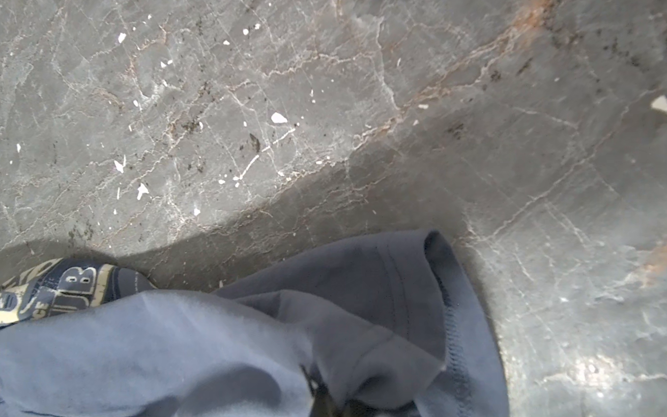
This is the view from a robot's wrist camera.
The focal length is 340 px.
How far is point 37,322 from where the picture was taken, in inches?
9.3 in
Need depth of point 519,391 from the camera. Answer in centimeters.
15.2 cm
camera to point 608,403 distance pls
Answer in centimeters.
13.9 cm
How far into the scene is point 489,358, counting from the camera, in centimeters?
14.9 cm
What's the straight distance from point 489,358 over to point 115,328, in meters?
0.218 m
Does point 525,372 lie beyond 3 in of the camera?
yep
